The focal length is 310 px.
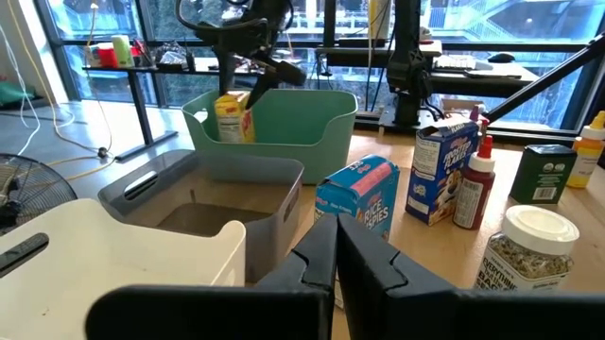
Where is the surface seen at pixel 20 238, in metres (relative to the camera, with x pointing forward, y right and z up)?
(0.263, -0.247, -0.057)

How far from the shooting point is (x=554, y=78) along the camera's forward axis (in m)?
0.60

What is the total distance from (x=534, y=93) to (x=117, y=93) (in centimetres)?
422.8

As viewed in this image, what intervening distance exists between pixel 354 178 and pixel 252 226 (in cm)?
10.3

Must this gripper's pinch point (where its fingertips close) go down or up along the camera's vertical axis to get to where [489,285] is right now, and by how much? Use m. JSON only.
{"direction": "down", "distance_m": 0.074}

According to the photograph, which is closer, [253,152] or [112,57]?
[253,152]

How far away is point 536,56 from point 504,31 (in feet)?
1.26

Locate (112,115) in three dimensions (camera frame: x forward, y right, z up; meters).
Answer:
(3.614, -2.290, 0.685)

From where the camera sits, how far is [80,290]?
0.30 meters

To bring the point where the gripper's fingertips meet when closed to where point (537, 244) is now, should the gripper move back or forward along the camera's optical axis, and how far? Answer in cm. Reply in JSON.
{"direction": "forward", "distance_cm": 9.9}

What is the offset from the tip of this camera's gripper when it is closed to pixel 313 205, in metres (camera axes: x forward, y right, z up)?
(0.334, 0.002, -0.028)

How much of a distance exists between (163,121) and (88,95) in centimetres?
129.2

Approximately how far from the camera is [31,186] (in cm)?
139.1

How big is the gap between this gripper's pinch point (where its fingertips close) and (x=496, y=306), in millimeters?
76

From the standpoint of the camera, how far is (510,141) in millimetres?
659

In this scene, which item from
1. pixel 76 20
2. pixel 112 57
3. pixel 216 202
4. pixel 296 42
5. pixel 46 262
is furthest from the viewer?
pixel 76 20

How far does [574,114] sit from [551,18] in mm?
989

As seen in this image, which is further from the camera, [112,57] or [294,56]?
[294,56]

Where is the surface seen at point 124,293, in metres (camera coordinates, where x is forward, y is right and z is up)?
(0.035, -0.021, -0.014)

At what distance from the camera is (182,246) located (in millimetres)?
294

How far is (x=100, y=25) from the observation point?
11.743 feet

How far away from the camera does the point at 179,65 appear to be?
6.714 feet

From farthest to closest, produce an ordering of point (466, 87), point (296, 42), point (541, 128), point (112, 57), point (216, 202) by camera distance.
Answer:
1. point (296, 42)
2. point (112, 57)
3. point (466, 87)
4. point (541, 128)
5. point (216, 202)

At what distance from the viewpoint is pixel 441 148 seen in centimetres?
34.9

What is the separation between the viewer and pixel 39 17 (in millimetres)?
3492

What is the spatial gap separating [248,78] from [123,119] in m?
2.28
